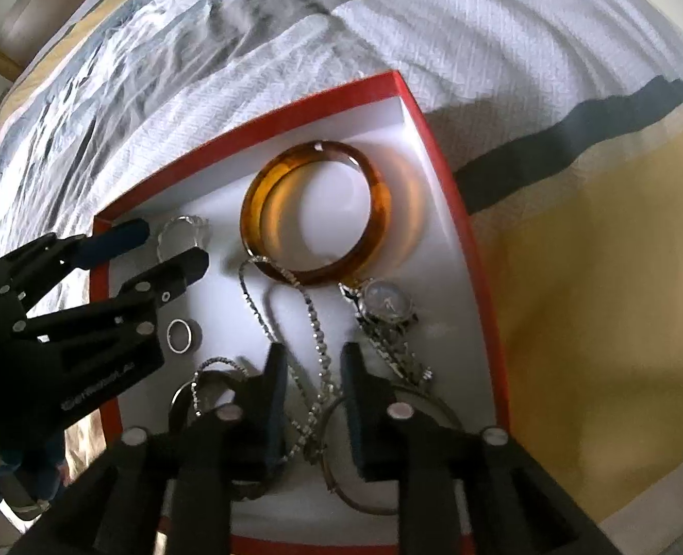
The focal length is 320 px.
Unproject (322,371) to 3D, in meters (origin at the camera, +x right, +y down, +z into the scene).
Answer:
(-0.008, 0.044, 0.143)

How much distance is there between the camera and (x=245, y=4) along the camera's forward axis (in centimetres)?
23.2

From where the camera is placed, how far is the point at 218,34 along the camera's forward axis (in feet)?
0.746

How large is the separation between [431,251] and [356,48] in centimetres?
14.3

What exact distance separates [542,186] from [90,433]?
33.5 cm

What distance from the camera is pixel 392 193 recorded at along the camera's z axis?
0.475 feet

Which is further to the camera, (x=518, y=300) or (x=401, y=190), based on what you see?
(x=401, y=190)

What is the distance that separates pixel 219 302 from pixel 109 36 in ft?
2.719

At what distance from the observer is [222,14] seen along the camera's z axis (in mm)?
240

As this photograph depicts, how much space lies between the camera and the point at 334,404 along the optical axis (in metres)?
0.138

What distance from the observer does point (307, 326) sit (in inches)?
5.81

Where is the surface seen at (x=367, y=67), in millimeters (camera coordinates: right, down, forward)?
(19, -126, 160)

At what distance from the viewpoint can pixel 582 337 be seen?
0.343 ft

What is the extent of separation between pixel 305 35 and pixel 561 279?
0.227 meters

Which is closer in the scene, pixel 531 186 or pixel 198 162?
pixel 531 186

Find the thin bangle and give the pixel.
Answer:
[370, 500]

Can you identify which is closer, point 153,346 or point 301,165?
point 153,346

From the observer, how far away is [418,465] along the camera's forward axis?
0.061 metres
